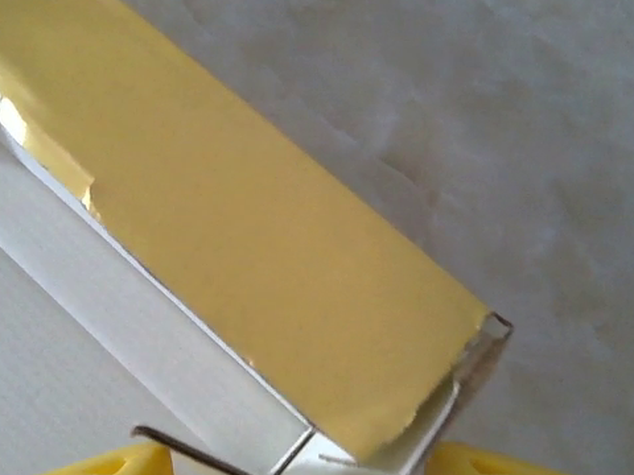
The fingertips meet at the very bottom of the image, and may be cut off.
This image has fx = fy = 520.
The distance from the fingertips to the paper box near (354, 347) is 39 millimeters.
